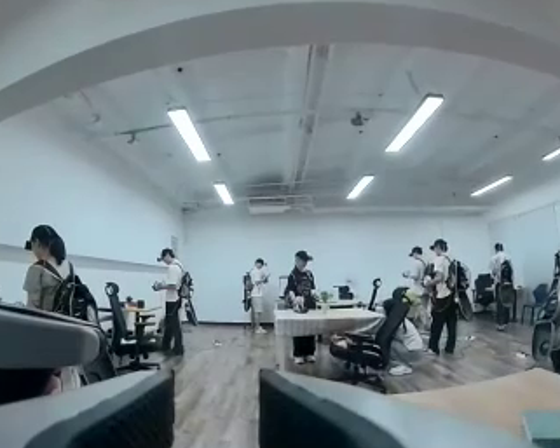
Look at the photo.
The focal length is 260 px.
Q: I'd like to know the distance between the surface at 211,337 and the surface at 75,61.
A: About 4.88 metres apart.
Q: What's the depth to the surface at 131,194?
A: It's roughly 3.85 metres from the lens.
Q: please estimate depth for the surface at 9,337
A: About 0.09 metres.
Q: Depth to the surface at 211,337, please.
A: 4.69 metres.
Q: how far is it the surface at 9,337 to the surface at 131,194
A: It comes to 4.42 metres.
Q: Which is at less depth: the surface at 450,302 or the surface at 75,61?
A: The surface at 75,61 is closer.
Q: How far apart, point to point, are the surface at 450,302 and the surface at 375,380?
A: Close to 1.88 metres.
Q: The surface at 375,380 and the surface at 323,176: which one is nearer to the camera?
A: The surface at 375,380 is closer to the camera.
